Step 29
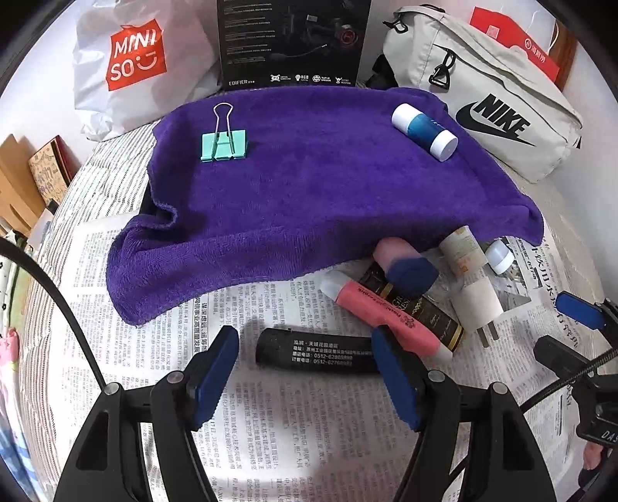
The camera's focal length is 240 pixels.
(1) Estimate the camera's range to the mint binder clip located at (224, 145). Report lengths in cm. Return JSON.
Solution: {"result_cm": 18.2}
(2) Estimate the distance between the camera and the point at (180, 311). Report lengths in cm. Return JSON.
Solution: {"result_cm": 13.1}
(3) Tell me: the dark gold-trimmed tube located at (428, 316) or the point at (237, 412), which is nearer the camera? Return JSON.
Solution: {"result": "point at (237, 412)"}
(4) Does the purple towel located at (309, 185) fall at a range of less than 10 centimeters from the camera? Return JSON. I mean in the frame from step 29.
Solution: {"result": false}
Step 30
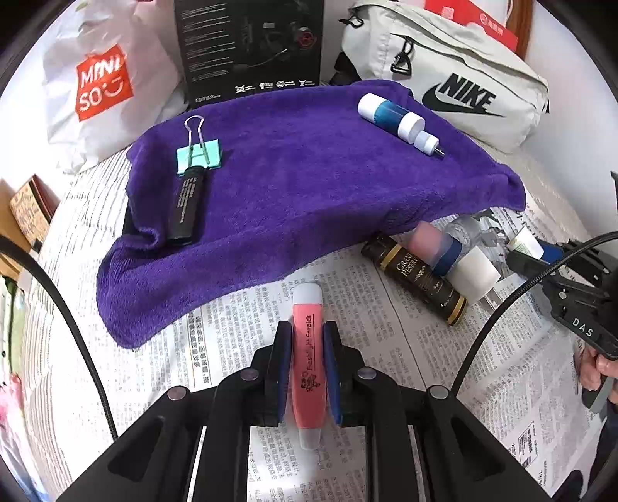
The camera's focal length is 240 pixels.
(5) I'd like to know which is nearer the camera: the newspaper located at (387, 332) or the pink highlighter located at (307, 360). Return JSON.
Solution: {"result": "pink highlighter"}
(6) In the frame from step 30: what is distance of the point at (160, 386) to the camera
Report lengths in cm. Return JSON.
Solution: {"result_cm": 10.6}
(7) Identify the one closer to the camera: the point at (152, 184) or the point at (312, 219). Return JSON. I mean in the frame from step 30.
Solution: {"result": "point at (312, 219)"}
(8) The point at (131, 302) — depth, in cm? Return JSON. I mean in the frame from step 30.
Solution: {"result_cm": 10.3}
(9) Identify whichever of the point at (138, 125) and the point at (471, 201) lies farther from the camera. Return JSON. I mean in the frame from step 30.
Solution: {"result": "point at (138, 125)"}
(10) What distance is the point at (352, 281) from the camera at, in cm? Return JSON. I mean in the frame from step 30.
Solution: {"result_cm": 14.3}
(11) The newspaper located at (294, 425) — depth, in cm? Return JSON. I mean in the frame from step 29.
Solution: {"result_cm": 10.4}
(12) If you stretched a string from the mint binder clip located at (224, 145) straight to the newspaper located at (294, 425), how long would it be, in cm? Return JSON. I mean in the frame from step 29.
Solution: {"result_cm": 21.8}
